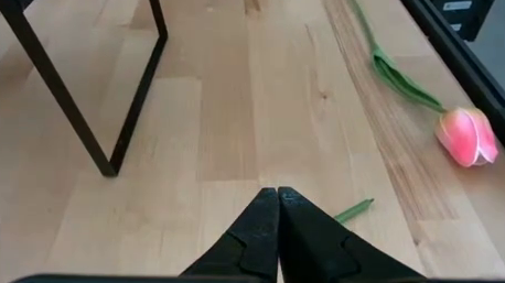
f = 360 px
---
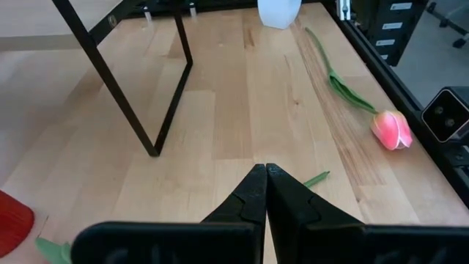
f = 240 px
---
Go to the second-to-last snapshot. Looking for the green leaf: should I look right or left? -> right
